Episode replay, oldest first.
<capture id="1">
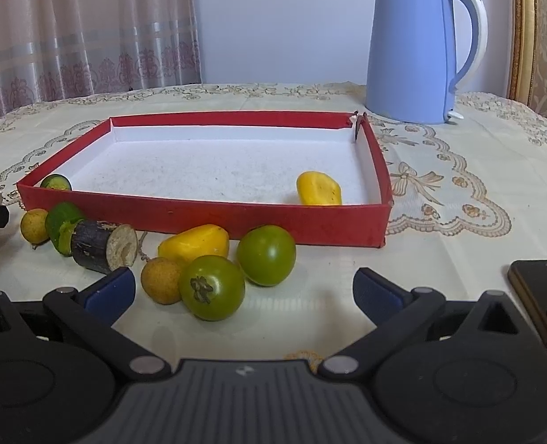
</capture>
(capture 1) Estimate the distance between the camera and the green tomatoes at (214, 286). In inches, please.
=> 6.1
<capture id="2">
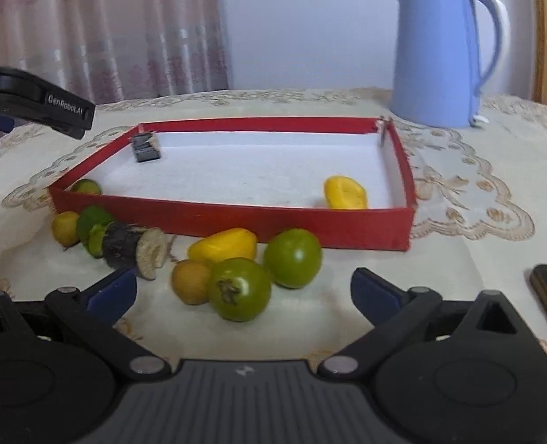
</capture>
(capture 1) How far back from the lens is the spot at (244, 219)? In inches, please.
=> 8.3
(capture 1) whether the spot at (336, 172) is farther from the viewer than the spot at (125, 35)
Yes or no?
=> no
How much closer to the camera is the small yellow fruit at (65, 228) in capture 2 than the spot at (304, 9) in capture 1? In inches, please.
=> 31.8
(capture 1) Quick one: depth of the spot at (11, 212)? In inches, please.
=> 10.0
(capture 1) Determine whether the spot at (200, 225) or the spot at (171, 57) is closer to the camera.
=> spot at (200, 225)
